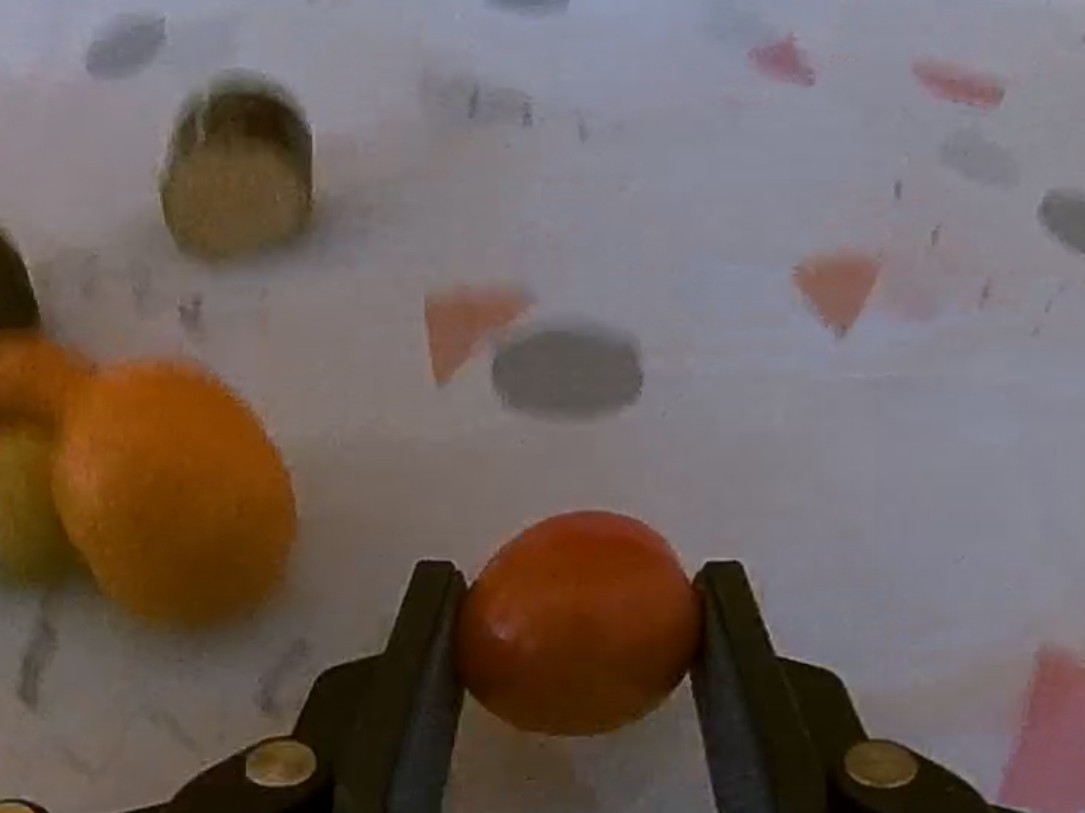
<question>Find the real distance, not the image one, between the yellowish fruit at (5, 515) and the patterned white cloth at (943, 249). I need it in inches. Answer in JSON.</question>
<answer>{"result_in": 8.5}</answer>
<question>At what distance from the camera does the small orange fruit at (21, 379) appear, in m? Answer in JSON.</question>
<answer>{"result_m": 0.152}</answer>
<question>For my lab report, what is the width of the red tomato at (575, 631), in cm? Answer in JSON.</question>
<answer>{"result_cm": 2.9}</answer>
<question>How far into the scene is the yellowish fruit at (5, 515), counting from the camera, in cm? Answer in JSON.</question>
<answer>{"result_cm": 13.0}</answer>
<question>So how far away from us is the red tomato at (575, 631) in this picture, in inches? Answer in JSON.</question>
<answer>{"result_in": 4.0}</answer>
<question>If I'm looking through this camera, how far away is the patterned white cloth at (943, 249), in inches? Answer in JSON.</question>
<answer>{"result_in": 8.9}</answer>
